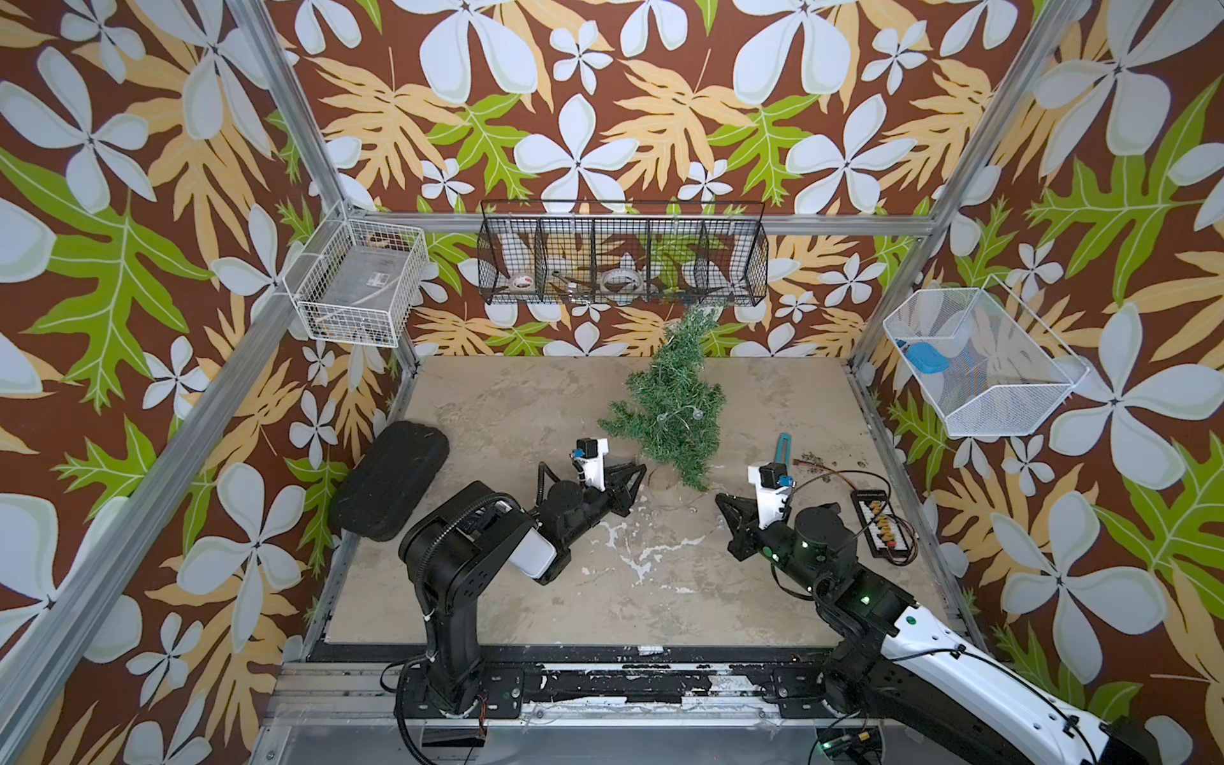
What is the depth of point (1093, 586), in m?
0.65
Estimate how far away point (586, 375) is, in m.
1.22
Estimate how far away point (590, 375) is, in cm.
121.4
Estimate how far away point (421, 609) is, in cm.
53.0
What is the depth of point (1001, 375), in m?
0.81
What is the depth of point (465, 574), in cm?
48.6
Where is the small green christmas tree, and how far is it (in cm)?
(672, 417), 78.4 cm
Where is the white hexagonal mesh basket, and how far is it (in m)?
(1005, 371), 0.800 m
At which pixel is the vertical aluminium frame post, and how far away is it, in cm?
(927, 243), 97.7 cm
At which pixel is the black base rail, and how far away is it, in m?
(755, 680), 0.772 m
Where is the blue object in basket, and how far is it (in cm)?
(924, 356), 88.1 cm
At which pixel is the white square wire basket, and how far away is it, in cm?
(359, 280), 87.5 cm
